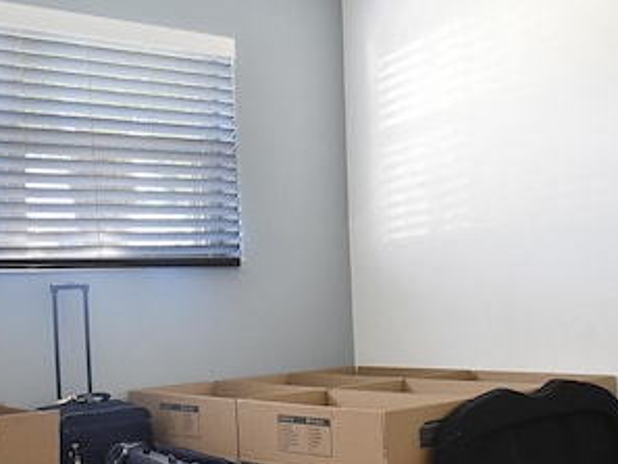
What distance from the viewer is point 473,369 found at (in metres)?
3.97

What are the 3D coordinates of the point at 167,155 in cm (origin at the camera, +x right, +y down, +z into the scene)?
(-55, -30, 408)

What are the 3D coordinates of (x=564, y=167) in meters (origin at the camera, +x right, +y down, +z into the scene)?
(0.95, -0.24, 3.67)

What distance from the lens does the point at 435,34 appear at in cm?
418

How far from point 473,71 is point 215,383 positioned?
5.28 feet

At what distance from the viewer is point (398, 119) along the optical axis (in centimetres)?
435

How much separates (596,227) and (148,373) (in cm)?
179

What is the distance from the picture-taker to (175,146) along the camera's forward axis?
13.5 ft

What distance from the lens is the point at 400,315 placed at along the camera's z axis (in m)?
4.33

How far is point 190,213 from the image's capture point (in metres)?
4.11

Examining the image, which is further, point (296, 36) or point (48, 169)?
point (296, 36)

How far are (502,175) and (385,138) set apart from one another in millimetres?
691

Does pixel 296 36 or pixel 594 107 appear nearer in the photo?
pixel 594 107

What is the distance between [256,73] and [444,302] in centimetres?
126

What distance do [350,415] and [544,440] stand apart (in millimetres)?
671

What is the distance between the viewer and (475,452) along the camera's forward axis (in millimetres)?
2969

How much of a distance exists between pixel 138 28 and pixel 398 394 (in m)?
1.72

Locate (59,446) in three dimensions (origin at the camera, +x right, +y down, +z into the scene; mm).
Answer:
(-813, 704, 3350)

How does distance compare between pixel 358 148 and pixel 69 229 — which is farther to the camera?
pixel 358 148

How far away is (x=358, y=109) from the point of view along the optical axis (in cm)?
455

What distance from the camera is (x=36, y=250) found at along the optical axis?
3.71 metres
